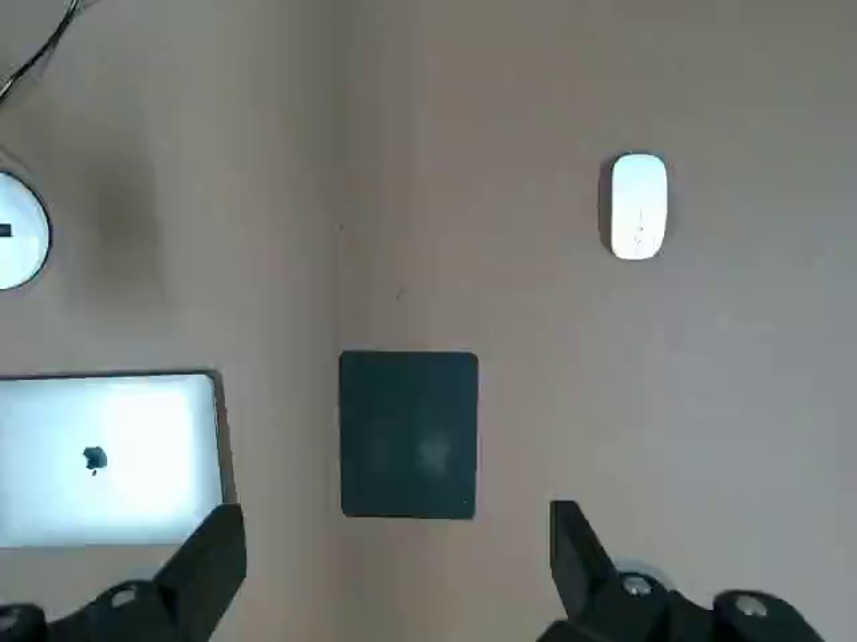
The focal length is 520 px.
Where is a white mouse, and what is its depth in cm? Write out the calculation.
Location: (638, 177)
Edges: (639, 153), (639, 258)
Size in pixels = 258 - 153 = 105 px
Actual size ≈ 11.3 cm
Distance from the camera = focal length * actual size / size in pixels = 520 * 11.3 / 105 = 56.0 cm
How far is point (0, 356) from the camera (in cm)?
62.9
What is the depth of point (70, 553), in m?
0.66
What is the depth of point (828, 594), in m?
0.63
